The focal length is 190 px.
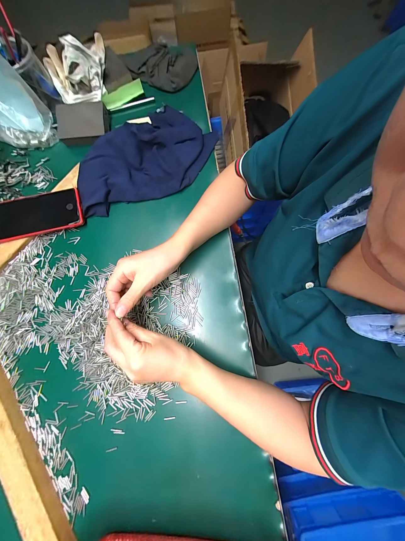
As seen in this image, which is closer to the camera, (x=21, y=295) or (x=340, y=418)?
(x=340, y=418)

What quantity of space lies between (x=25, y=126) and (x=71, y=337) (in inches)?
17.56

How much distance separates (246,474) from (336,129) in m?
0.443

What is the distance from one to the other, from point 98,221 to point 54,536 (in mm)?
471

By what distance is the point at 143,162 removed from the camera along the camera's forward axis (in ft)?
1.269

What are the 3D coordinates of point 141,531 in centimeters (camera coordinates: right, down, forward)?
(-8.5, 36.6, 27.0)

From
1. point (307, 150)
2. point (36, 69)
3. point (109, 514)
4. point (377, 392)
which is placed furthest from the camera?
point (36, 69)

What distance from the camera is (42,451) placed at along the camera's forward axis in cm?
29.6

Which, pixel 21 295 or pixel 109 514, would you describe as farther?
pixel 21 295

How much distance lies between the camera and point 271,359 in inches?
19.32

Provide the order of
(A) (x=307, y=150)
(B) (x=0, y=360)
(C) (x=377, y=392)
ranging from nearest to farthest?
1. (C) (x=377, y=392)
2. (A) (x=307, y=150)
3. (B) (x=0, y=360)

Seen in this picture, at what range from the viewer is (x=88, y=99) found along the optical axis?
1.342 ft

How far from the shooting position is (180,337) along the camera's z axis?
1.069ft

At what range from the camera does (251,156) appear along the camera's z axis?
293 mm

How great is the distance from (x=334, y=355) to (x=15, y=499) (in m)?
0.469

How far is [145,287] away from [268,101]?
2.350ft

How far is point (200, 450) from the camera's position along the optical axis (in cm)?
29.2

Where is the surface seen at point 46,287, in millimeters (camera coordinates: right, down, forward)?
(-288, 30, 354)

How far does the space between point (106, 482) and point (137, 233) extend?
40.2 cm

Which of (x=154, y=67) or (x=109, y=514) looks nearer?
(x=109, y=514)

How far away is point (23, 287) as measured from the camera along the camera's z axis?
13.88 inches

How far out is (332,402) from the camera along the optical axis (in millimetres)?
234

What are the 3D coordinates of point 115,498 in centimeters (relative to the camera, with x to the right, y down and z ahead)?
(-12.8, 33.6, 28.4)
